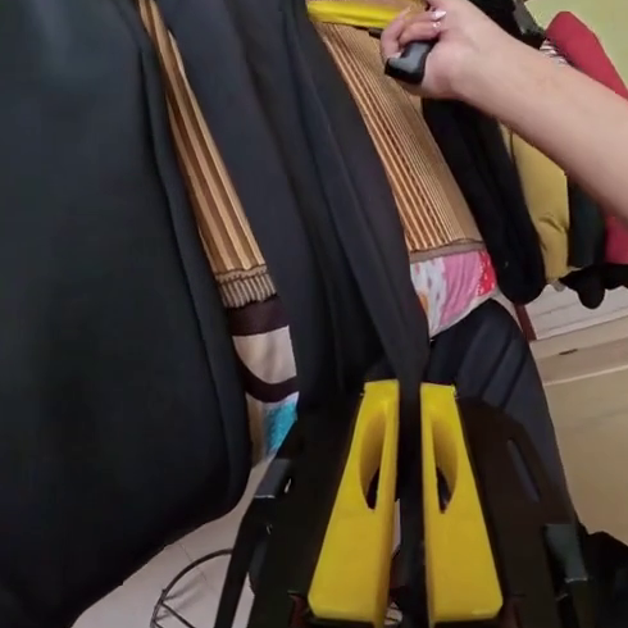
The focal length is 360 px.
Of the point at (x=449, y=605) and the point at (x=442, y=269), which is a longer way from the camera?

point at (x=442, y=269)

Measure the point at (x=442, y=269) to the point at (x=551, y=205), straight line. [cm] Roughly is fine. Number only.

23

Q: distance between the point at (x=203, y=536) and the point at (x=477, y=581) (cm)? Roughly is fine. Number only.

87

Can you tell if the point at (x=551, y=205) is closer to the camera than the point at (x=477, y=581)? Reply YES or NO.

NO

